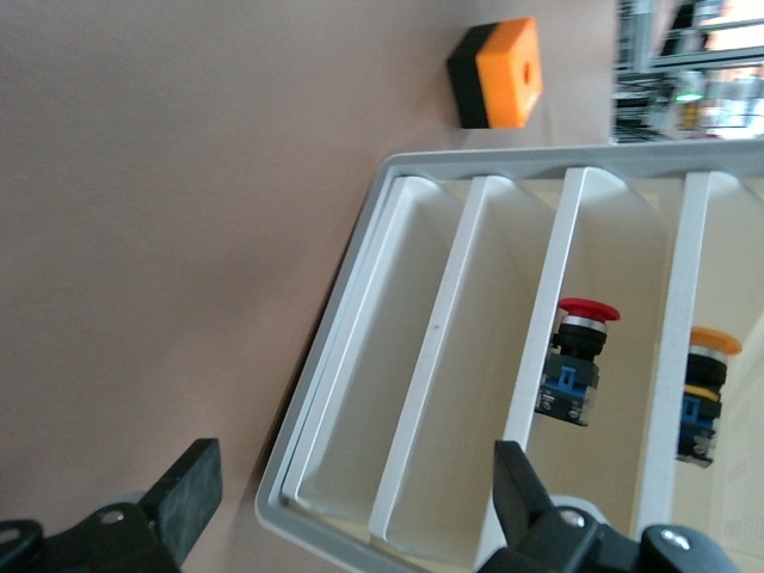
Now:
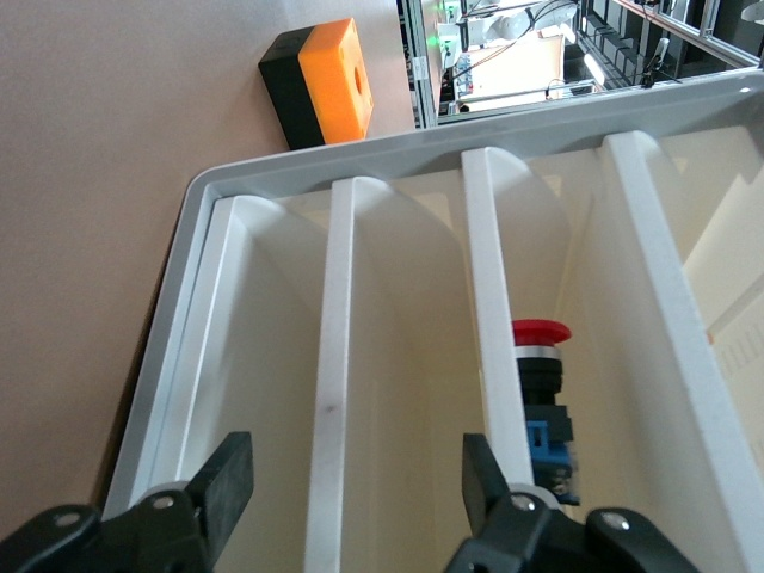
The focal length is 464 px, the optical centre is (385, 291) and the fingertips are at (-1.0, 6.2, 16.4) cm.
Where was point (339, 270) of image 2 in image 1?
[463, 242]
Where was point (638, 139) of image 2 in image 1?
[713, 179]
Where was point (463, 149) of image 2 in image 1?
[569, 166]
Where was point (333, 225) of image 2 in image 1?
[466, 209]
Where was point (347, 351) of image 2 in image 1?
[456, 295]
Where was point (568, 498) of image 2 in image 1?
[579, 421]
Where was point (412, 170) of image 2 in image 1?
[532, 175]
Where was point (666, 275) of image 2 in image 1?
[681, 290]
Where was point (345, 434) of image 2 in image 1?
[443, 344]
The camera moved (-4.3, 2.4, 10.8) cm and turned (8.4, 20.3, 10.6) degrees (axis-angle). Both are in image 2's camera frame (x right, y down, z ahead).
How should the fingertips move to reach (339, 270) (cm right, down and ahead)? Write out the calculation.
In image 1: (463, 242)
Lens distortion: small
With the camera's turn undone = (463, 242) rotated by (-8.4, -20.3, -10.6) degrees = (293, 312)
Shift in x = 293 - 339 = -46 px
Pixels from centre = 293 - 385 = -92 px
Depth = (focal length · move right - pixels from centre · move ahead) / shift = (464 · (-4.3) - (-92) · 10.8) / (-46) = (-1995.2 - (-993.6)) / (-46) = -1001.6 / (-46) = 21.8 cm
Right of the camera = (x - centre x) · depth / focal length = (339 - 385) · 21.8 / 464 = -2.2 cm
Down from the camera = (y - centre y) · depth / focal length = (270 - 291) · 21.8 / 464 = -1.0 cm
From the fingertips = (right, down, depth) - fingertips = (-2.2, -1.0, 21.8) - (-1.0, 6.2, 16.4) = (-1.2, -7.2, 5.4) cm
Between the fingers? no
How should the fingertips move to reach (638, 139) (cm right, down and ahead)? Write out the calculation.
In image 1: (713, 179)
Lens distortion: small
With the camera's turn undone = (713, 179) rotated by (-8.4, -20.3, -10.6) degrees = (489, 226)
Shift in x = 489 - 638 = -149 px
Pixels from centre = 489 - 385 = 104 px
Depth = (focal length · move right - pixels from centre · move ahead) / shift = (464 · (-4.3) - 104 · 10.8) / (-149) = (-1995.2 - 1123.2) / (-149) = -3118.4 / (-149) = 20.9 cm
Right of the camera = (x - centre x) · depth / focal length = (638 - 385) · 20.9 / 464 = 11.4 cm
Down from the camera = (y - centre y) · depth / focal length = (139 - 291) · 20.9 / 464 = -6.8 cm
From the fingertips = (right, down, depth) - fingertips = (11.4, -6.8, 20.9) - (-1.0, 6.2, 16.4) = (12.4, -13.0, 4.5) cm
Between the fingers? no
